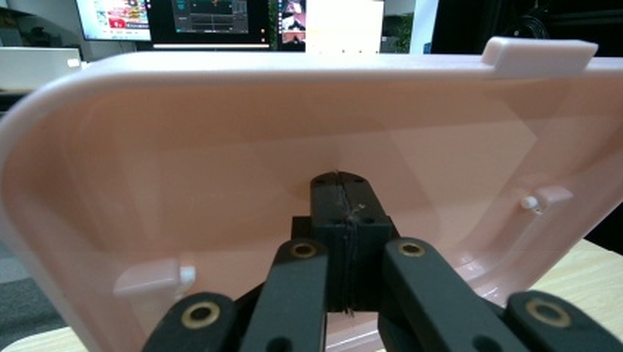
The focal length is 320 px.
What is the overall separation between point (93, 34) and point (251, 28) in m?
1.926

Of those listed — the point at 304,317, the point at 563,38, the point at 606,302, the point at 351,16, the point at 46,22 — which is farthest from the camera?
the point at 46,22

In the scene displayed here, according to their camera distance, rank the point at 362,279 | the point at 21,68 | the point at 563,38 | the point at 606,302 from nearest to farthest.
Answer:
the point at 362,279, the point at 606,302, the point at 563,38, the point at 21,68

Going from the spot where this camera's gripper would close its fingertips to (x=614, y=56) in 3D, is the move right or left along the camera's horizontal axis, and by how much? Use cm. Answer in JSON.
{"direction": "right", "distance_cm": 83.7}

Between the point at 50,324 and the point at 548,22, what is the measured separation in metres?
1.940

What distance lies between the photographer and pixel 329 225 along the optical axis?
0.080 metres

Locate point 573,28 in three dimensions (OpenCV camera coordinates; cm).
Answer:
(79.4, -44.8, 95.5)

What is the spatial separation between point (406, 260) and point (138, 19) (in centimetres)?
344.8

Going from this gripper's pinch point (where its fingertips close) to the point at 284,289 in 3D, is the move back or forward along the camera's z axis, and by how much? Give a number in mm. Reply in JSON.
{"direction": "back", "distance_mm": 54}

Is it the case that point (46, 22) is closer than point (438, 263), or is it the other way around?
point (438, 263)

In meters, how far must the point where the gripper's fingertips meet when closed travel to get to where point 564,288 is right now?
0.460

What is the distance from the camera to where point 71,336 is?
0.327m

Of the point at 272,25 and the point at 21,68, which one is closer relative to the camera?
the point at 21,68

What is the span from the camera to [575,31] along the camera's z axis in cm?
95.4

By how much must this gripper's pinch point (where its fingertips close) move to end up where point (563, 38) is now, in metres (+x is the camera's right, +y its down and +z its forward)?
(0.775, -0.436, 0.868)

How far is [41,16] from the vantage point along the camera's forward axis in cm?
280.1

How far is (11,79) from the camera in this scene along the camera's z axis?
1.083 metres

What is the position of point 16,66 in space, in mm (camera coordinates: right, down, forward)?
(-1005, -375, 1080)

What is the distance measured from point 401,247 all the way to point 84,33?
3614 mm

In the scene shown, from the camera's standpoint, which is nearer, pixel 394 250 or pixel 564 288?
pixel 394 250

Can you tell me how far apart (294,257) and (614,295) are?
53.0 centimetres

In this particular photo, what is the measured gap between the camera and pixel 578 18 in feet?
3.093

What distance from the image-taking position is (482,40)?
3.704ft

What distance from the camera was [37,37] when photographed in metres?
2.869

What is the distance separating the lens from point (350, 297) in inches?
3.32

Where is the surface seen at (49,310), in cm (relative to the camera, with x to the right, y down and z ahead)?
(-95.4, 48.8, 114.9)
